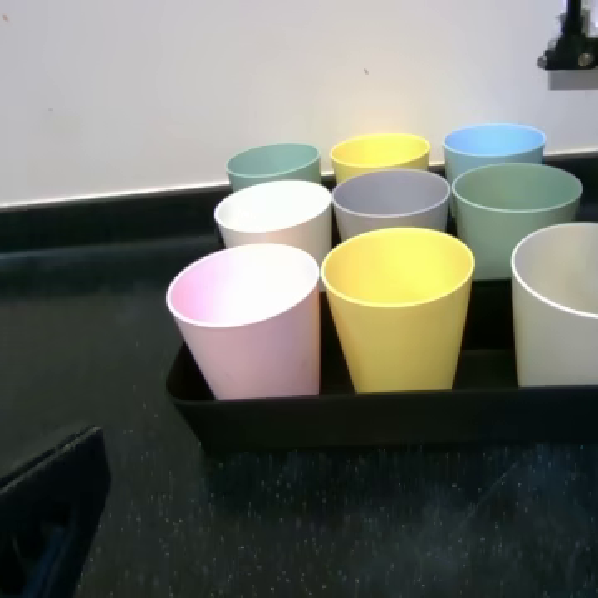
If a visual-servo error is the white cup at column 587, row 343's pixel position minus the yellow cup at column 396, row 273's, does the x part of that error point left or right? right
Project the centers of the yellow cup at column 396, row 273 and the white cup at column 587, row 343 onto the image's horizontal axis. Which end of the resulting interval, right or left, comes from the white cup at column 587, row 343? right
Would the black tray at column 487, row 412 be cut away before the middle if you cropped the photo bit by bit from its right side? yes
